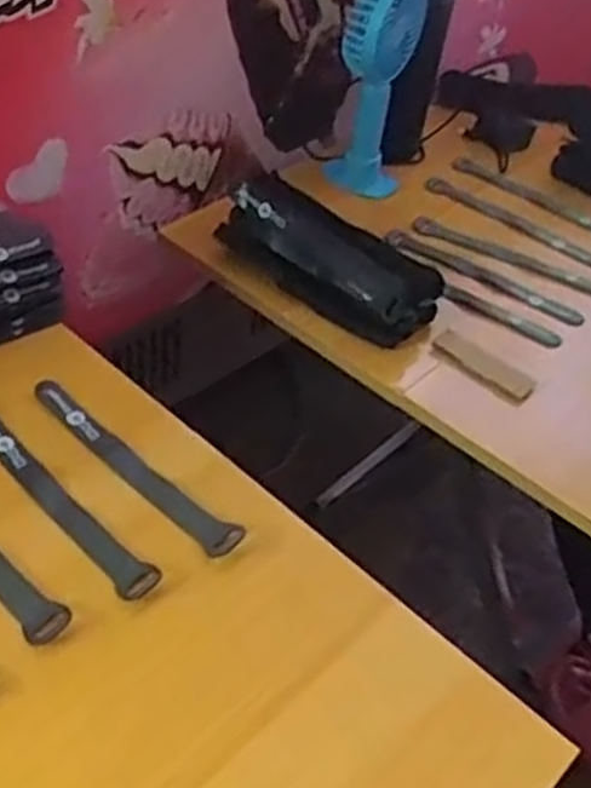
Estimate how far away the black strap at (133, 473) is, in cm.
59.4
